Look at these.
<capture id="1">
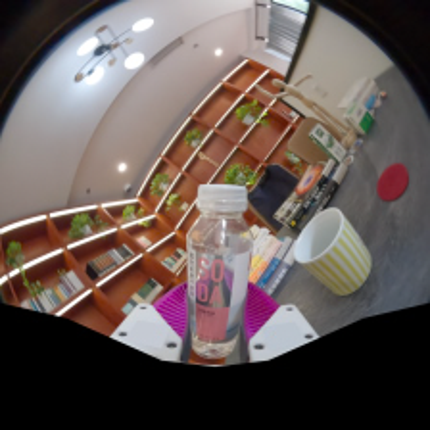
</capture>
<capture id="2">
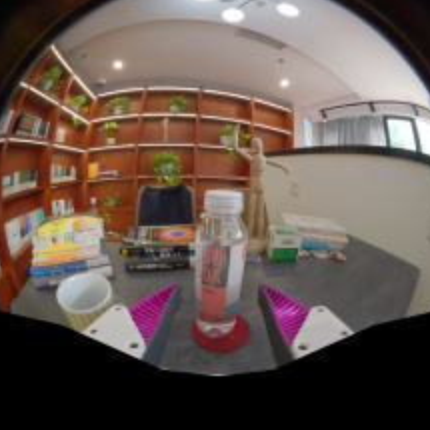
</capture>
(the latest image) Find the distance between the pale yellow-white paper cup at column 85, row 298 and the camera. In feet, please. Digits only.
0.5

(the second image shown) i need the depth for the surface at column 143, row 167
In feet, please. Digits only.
7.6

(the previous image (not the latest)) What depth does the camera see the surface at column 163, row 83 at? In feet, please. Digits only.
5.2

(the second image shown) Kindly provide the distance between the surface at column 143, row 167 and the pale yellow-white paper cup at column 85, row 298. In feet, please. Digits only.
8.1

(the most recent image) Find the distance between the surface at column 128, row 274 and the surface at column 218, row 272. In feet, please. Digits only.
0.9

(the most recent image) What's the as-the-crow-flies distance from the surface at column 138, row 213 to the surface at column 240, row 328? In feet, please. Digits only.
3.1

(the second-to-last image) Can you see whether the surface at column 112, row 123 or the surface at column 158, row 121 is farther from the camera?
surface at column 158, row 121

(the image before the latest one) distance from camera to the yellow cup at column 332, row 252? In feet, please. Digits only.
0.4

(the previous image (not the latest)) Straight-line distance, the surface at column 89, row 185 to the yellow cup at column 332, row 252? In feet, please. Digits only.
8.2

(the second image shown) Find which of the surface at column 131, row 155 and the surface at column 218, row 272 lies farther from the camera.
surface at column 131, row 155

